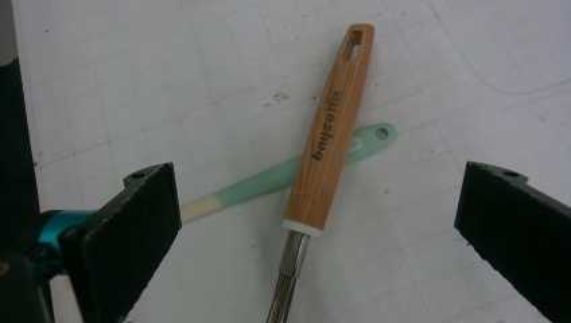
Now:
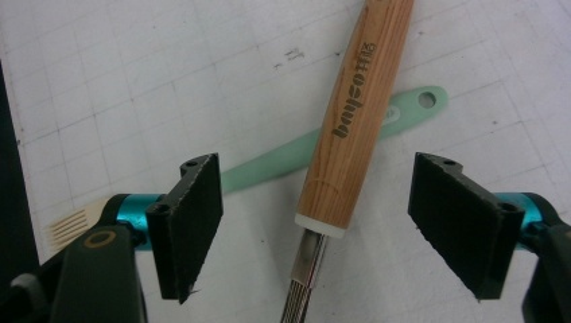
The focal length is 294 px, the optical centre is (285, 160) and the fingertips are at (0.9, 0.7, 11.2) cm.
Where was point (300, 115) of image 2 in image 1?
[286, 144]
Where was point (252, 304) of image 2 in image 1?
[245, 301]
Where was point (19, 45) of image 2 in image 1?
[42, 81]
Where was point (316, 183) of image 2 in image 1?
[299, 194]
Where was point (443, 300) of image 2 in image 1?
[398, 290]
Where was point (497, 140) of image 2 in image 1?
[434, 164]
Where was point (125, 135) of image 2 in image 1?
[137, 159]
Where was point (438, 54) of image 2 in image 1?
[389, 100]
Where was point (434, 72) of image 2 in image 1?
[386, 113]
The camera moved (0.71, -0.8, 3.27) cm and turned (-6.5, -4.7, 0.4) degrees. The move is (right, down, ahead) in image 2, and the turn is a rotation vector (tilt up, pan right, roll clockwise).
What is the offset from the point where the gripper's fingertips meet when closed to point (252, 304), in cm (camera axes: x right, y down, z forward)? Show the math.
Match in image 1: (245, 301)
Lens distortion: small
With the camera's turn undone = (245, 301) rotated by (6.5, 4.7, -0.4) degrees = (271, 261)
Parallax in y = 261 − 304 = -43 px
Pixels from centre = 261 − 160 = 101 px
Depth = (focal length × move down − pixels from centre × move ahead) / parallax = (294 × (-0.8) − 101 × 3.27) / (-43) = (-235.2 − 330.27) / (-43) = -565.47 / (-43) = 13.2 cm
Right of the camera = (x − centre x) × depth / focal length = (252 − 285) × 13.2 / 294 = -1.5 cm
Down from the camera = (y − centre y) × depth / focal length = (304 − 160) × 13.2 / 294 = 6.5 cm
From the fingertips = (right, down, depth) − fingertips = (-1.5, 6.5, 13.2) − (0.9, 0.7, 11.2) = (-2.4, 5.8, 2.0) cm
Between the fingers? no
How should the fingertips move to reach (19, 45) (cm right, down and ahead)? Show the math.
Match in image 1: (42, 81)
Lens distortion: small
With the camera's turn undone = (42, 81) rotated by (6.5, 4.7, -0.4) degrees = (72, 52)
Parallax in x = 72 − 19 = 53 px
Pixels from centre = 72 − 285 = -213 px
Depth = (focal length × move right − pixels from centre × move ahead) / parallax = (294 × 0.71 − (-213) × 3.27) / 53 = (208.74 − (-696.51)) / 53 = 905.25 / 53 = 17.1 cm
Right of the camera ≈ -15.6 cm
Down from the camera ≈ -6.8 cm
From the fingertips = (right, down, depth) − fingertips = (-15.6, -6.8, 17.1) − (0.9, 0.7, 11.2) = (-16.5, -7.5, 5.9) cm
Between the fingers? no
